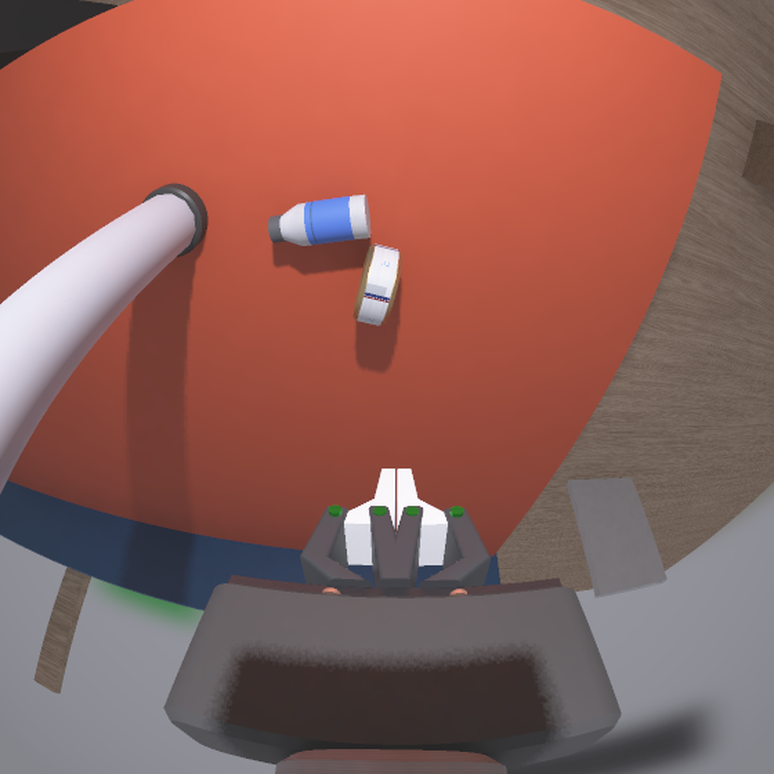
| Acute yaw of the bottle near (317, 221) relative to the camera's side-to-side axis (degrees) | 6 |
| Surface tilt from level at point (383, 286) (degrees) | 27 |
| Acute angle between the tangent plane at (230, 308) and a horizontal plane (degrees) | 0 |
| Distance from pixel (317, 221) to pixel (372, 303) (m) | 0.099 |
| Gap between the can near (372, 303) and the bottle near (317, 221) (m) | 0.008 |
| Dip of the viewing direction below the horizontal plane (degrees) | 47 |
